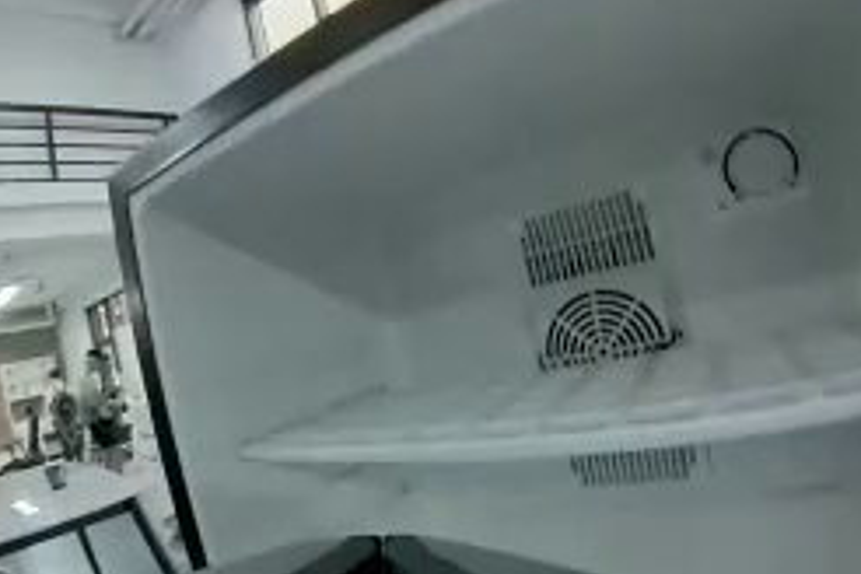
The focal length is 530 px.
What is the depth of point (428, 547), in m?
0.097
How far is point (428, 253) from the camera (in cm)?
40.7
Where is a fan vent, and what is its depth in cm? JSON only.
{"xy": [603, 327], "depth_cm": 33.4}
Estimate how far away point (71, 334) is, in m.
5.340
